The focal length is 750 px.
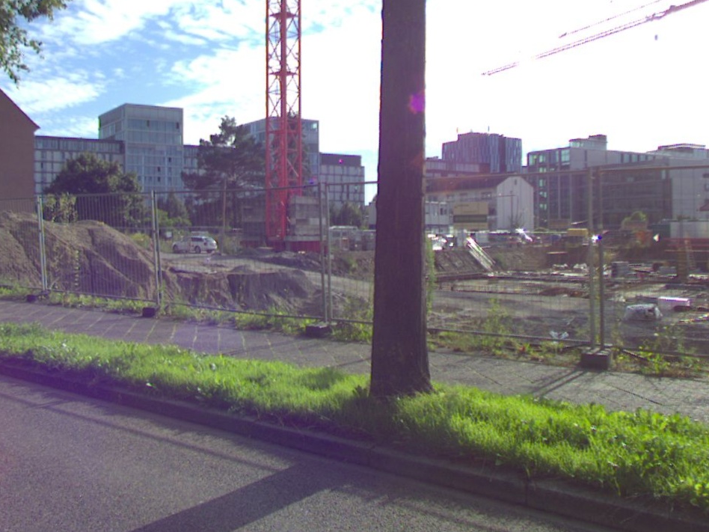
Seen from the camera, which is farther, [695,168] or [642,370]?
[642,370]

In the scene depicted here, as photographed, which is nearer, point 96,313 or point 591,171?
point 591,171

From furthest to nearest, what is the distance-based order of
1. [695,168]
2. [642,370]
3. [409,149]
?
[642,370] → [695,168] → [409,149]

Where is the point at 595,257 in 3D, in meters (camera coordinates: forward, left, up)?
(8.71, -2.61, 0.11)

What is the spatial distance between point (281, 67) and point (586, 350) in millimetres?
53406

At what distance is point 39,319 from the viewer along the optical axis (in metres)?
11.3

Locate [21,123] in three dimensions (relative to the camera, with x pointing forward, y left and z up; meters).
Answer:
(51.65, 24.45, 10.12)

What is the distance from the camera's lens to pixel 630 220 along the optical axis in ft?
26.3

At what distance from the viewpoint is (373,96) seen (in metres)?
5.49

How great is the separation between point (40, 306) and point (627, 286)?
9.86 metres

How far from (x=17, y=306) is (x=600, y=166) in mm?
10118

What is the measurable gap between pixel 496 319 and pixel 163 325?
2247cm

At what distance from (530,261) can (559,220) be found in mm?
74176

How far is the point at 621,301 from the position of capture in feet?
26.8

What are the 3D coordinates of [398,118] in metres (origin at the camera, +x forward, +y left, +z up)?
(5.42, -0.31, 1.03)

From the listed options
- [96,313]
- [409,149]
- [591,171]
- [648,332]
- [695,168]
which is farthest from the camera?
[648,332]

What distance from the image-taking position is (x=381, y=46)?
5.53 metres

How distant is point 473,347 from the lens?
29.3 m

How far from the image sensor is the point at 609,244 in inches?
322

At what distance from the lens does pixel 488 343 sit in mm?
30206

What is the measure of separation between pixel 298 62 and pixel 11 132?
22481 millimetres

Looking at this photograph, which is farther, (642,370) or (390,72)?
(642,370)

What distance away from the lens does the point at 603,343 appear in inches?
327
